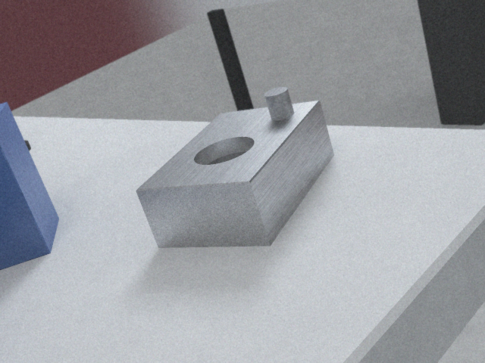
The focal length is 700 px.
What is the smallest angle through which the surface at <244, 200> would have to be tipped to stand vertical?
approximately 0 deg

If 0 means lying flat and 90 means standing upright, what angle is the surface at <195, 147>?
approximately 0 deg

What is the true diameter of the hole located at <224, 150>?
approximately 0.024 m

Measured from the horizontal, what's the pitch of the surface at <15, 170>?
approximately 89 deg

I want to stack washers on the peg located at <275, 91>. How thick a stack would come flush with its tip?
approximately 0.011 m

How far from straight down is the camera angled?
approximately 67 deg

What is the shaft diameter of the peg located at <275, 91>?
approximately 0.010 m

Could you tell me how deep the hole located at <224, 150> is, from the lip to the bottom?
approximately 0.007 m

